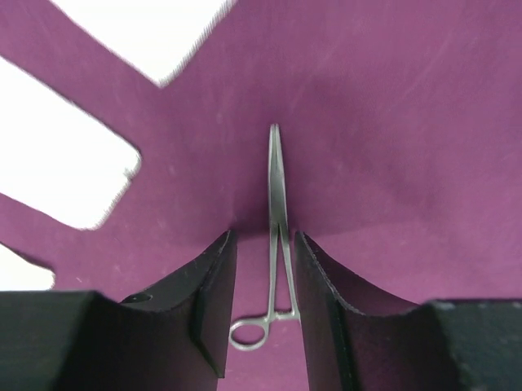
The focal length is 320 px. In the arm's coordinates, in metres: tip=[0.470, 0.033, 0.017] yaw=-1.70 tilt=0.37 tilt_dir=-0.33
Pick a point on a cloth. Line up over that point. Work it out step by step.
Cloth: pixel (392, 97)
Spot straight below the gripper: (264, 237)
Offset right in the picture: about 0.048 m
Offset up in the picture: about 0.064 m
Picture right, in the arm's axes = (cos(yaw), sin(yaw)) = (cos(-1.70), sin(-1.70)) = (-0.129, -0.992)
Picture up, in the arm's axes = (-sin(yaw), cos(yaw)) = (0.992, -0.129)
Move = offset right * picture right + offset up * picture up = 0.048 * (-0.129, -0.992) + 0.064 * (0.992, -0.129) = (0.057, -0.056) m
Goal = tip + move = (0.470, 0.033) + (0.057, -0.056) = (0.527, -0.023) m
Distance to move = sqrt(0.057^2 + (-0.056)^2) = 0.080 m
Lined up to begin with (within 0.02 m)? 0.080 >= 0.02, so no
